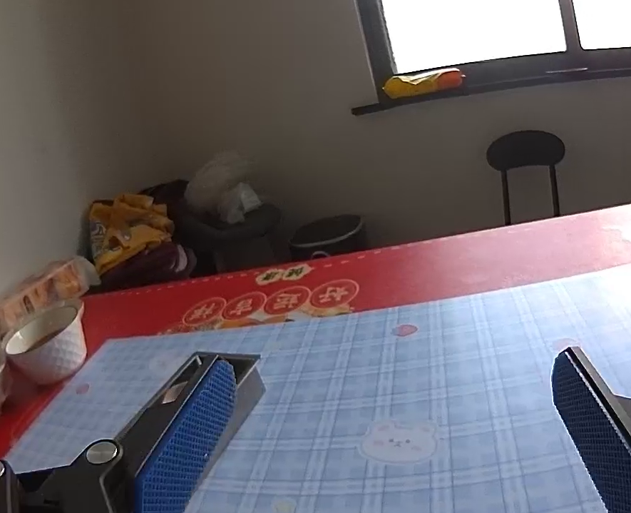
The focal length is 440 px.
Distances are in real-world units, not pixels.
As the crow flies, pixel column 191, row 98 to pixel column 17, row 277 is 33.4 inches.
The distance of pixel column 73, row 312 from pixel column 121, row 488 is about 27.2 inches.
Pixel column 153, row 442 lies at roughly 3.0 inches from the camera.
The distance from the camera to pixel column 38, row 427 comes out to 19.0 inches.
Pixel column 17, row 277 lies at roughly 36.1 inches from the camera.
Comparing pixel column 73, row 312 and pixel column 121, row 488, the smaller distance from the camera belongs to pixel column 121, row 488.
